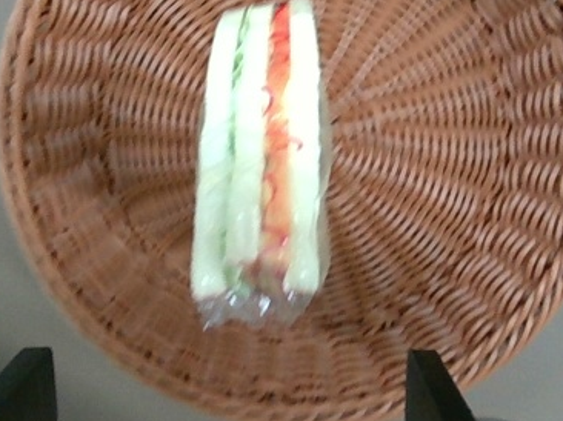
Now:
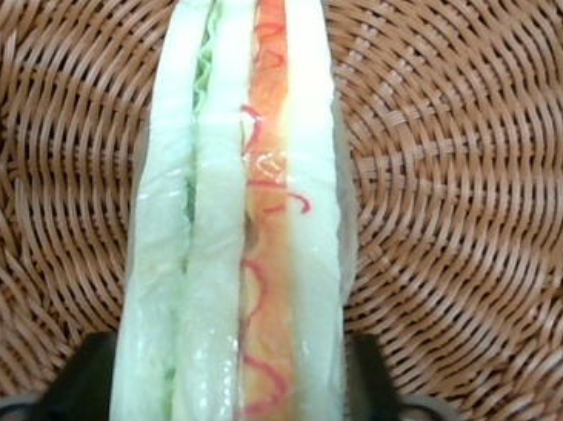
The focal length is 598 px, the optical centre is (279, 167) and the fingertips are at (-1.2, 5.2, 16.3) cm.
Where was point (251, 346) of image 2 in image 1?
[268, 219]
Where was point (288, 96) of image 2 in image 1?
[289, 81]
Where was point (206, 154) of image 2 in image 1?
[241, 115]
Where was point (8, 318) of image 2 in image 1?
[106, 235]
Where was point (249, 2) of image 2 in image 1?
[267, 19]
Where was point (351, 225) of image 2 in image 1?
[327, 156]
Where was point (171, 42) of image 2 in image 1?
[218, 49]
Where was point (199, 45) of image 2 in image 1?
[234, 49]
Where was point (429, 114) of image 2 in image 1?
[390, 91]
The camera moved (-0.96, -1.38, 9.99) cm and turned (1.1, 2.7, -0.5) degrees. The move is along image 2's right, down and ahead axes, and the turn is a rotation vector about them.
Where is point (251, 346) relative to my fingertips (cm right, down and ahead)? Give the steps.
Match in image 1: (268, 219)
Lens distortion: small
Without the rotation = (268, 219) rotated by (-1.1, -2.7, 0.5) degrees = (239, 230)
Parallax in y = 230 - 346 = -116 px
Pixels from centre = 230 - 167 = 63 px
Depth = (focal length · move down - pixels from centre · move ahead) / parallax = (598 · (-1.38) - 63 · 9.99) / (-116) = (-825.24 - 629.37) / (-116) = -1454.61 / (-116) = 12.5 cm
Right of the camera = (x - centre x) · depth / focal length = (251 - 279) · 12.5 / 598 = -0.6 cm
Down from the camera = (y - centre y) · depth / focal length = (346 - 167) · 12.5 / 598 = 3.7 cm
From the fingertips = (right, down, depth) - fingertips = (-0.6, 3.7, 12.5) - (-1.2, 5.2, 16.3) = (0.6, -1.5, -3.8) cm
Would closing now pinch that exact spot? no
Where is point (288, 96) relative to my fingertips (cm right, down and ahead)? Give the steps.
Match in image 1: (289, 81)
Lens distortion: small, but the point shifts too little to triangulate reliably
Depth ≈ 15.3 cm
Right of the camera = (x - centre x) · depth / focal length = (288 - 279) · 15.3 / 598 = 0.2 cm
Down from the camera = (y - centre y) · depth / focal length = (96 - 167) · 15.3 / 598 = -1.8 cm
From the fingertips = (right, down, depth) - fingertips = (0.2, -1.8, 15.3) - (-1.2, 5.2, 16.3) = (1.4, -7.0, -1.0) cm
Would closing now pinch that exact spot? no
